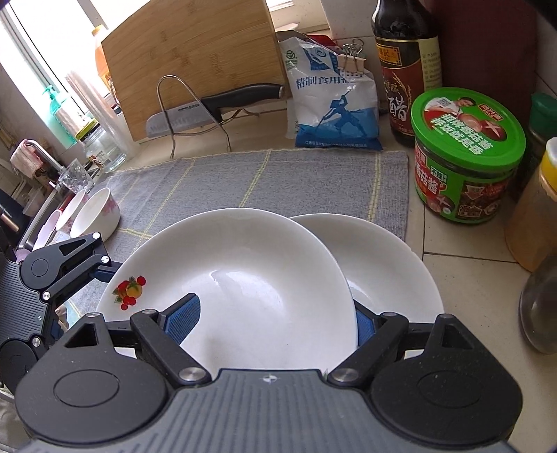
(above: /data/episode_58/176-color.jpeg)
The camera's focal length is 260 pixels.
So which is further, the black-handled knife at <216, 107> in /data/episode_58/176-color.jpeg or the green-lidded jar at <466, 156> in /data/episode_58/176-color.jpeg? the black-handled knife
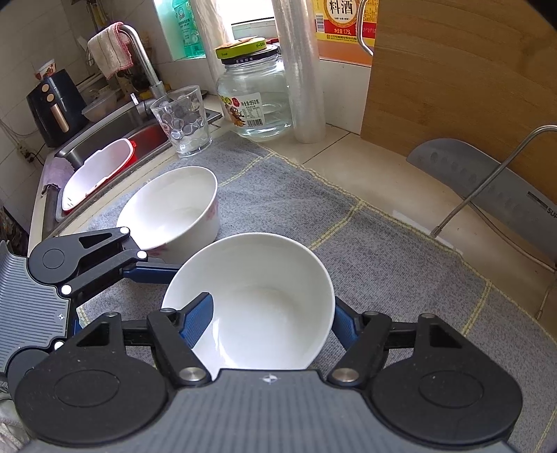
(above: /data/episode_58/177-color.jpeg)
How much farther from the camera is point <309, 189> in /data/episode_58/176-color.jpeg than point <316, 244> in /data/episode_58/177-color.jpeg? 1.5 in
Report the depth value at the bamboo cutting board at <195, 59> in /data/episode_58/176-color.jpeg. 12.5 in
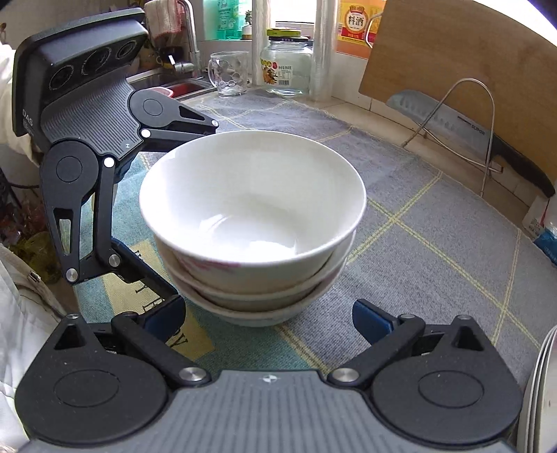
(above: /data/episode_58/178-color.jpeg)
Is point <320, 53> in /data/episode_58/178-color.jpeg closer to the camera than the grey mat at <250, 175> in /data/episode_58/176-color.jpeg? no
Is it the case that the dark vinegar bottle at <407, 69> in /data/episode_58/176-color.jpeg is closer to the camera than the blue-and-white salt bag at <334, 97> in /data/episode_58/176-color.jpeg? yes
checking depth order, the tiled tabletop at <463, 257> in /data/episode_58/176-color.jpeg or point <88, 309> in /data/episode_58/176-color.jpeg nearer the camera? the tiled tabletop at <463, 257> in /data/episode_58/176-color.jpeg
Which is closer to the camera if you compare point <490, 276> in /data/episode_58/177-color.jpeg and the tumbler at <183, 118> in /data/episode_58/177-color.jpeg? point <490, 276> in /data/episode_58/177-color.jpeg
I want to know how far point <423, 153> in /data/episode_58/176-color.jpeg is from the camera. 6.8 in
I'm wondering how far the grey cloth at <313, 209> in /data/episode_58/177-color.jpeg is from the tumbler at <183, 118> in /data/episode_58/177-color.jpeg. 9.3 in
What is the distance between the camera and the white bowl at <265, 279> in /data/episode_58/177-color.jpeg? 6.5 in
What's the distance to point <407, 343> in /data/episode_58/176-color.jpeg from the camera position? 3.0 in
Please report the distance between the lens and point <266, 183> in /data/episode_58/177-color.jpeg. 11.9 in
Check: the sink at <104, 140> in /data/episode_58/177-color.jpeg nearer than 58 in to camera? yes
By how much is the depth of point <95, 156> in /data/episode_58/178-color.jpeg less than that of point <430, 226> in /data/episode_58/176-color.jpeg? 2.5 in
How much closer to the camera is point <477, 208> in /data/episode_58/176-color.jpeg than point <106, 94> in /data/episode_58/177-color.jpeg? 25.1 in
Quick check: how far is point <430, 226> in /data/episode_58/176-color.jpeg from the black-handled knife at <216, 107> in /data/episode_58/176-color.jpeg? 12.7 in
